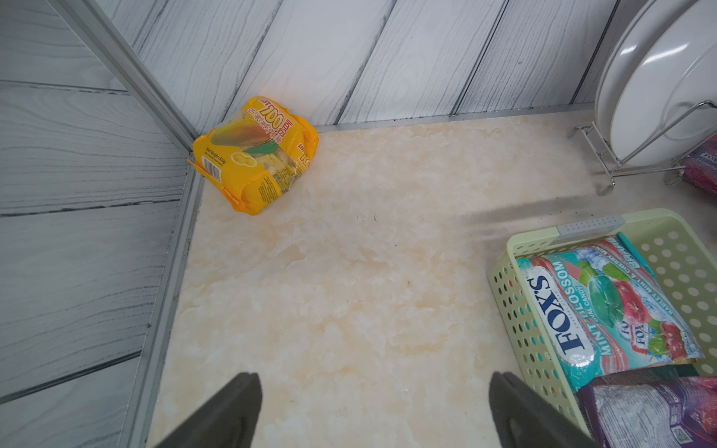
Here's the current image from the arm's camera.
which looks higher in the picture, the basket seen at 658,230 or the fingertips The basket seen at 658,230.
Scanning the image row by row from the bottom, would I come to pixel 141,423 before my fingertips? Yes.
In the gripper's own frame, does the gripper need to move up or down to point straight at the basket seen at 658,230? Down.
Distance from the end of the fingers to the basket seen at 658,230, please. 41.6cm.
